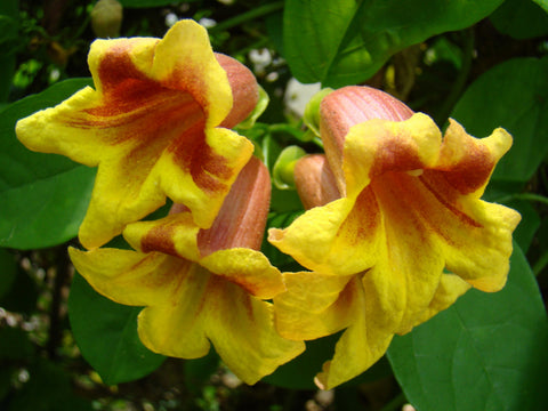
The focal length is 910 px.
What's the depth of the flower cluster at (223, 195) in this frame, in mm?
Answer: About 149 mm
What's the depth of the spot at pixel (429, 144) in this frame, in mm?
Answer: About 140 mm
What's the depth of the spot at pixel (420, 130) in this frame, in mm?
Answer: About 140 mm
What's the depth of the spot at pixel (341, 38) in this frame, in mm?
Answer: About 188 mm
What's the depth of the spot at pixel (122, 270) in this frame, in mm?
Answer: About 157 mm
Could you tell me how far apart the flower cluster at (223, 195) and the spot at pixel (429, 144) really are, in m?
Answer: About 0.034 m
